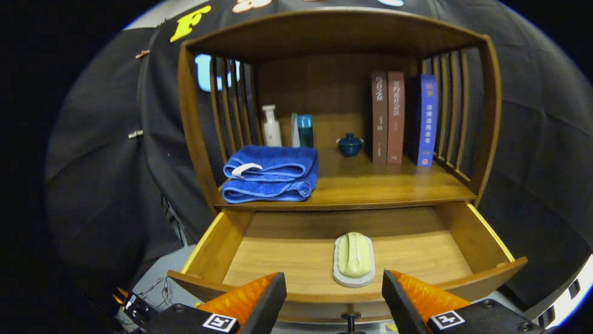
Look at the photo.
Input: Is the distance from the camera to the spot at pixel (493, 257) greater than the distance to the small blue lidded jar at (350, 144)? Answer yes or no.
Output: No
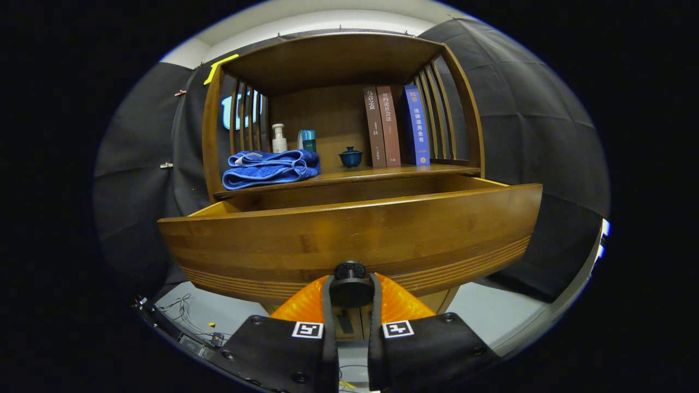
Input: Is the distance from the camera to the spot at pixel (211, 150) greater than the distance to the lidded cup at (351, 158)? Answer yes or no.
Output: No
